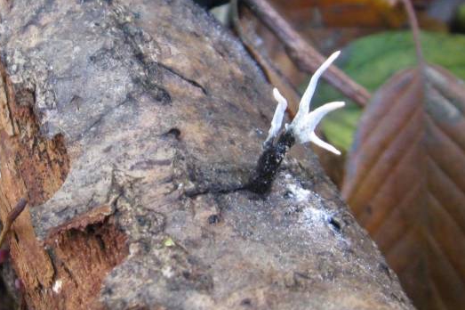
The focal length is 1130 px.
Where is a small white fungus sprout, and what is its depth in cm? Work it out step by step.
Pixel: (305, 113)
Opposite edges: (293, 136), (338, 51)
Size in pixels = sqrt((338 - 293)^2 + (136 - 51)^2) = 96 px
Actual size: about 1.5 cm
Distance from the camera = focal length * actual size / size in pixels = 1130 * 1.5 / 96 = 17.7 cm
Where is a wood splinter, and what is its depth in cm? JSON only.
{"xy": [5, 231], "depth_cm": 20.2}
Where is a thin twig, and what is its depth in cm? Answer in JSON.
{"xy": [256, 53], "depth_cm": 22.7}
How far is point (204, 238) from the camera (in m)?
0.18
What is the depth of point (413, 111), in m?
0.25
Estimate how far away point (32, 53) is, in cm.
20.2
